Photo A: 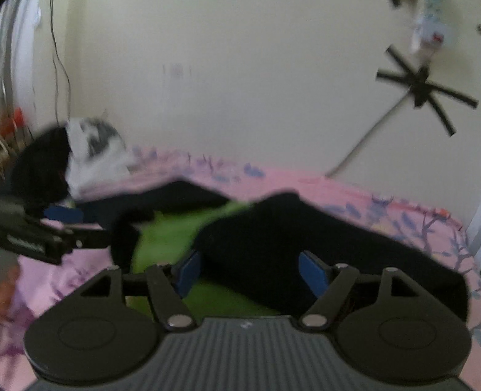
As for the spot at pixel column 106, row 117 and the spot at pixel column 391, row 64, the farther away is the spot at pixel column 106, row 117.
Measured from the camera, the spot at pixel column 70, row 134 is 39 centimeters away.
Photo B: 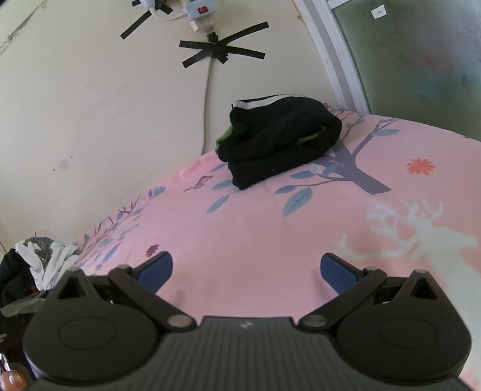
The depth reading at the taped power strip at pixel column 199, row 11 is 42 centimeters.
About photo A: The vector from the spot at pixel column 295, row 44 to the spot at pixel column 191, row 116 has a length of 29 centimeters.
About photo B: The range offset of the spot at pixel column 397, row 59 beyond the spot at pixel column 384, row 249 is 18 centimeters.
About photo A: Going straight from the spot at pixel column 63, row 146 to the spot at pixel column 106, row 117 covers 31 centimeters.
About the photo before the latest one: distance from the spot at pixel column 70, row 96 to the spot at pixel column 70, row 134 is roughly 49 centimeters
